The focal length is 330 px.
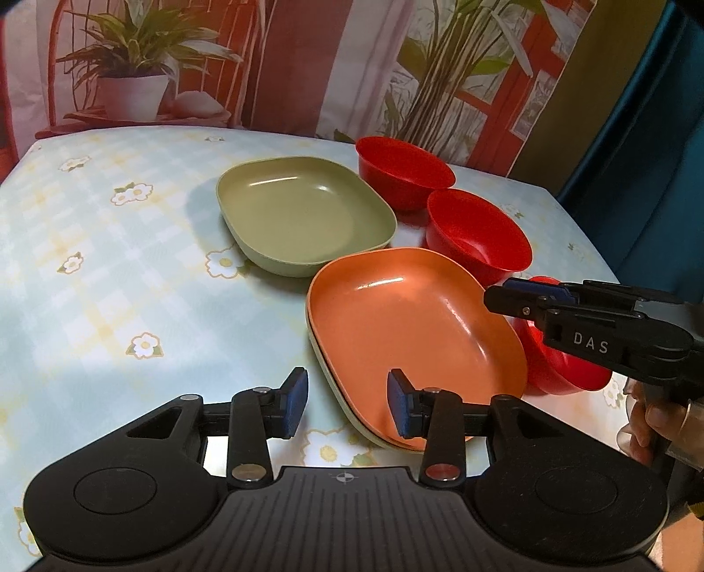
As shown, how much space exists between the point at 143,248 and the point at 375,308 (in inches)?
7.78

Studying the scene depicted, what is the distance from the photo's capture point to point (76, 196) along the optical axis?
0.827ft

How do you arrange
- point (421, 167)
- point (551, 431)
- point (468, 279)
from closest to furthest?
point (551, 431), point (468, 279), point (421, 167)

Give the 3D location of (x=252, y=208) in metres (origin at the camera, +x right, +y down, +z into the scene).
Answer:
(-0.087, -0.083, 0.289)

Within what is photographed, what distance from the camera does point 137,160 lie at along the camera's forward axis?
1.022ft

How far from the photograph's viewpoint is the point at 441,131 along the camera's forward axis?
1.708 feet

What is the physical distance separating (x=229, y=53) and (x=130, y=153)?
0.221m

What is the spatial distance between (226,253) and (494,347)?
0.723 feet

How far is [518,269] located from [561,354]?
0.096m

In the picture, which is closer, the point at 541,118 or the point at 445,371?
the point at 445,371

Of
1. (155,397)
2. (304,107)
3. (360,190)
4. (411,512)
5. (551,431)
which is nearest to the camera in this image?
(411,512)

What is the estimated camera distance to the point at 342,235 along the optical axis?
0.997ft

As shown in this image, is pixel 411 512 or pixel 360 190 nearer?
pixel 411 512

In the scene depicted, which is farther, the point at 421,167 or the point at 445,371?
the point at 421,167

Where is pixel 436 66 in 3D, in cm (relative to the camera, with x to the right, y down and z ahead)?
(14.6, -37.7, 42.4)

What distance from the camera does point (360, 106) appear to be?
48.3 centimetres

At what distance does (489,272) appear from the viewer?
25.9 centimetres

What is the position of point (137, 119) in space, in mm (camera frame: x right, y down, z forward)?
(-358, -306, 419)

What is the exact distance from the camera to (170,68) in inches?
14.66

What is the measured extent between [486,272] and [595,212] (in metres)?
0.525

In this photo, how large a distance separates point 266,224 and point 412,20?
40.5cm

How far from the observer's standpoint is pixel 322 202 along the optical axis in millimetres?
322

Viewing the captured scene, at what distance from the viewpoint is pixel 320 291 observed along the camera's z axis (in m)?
0.213
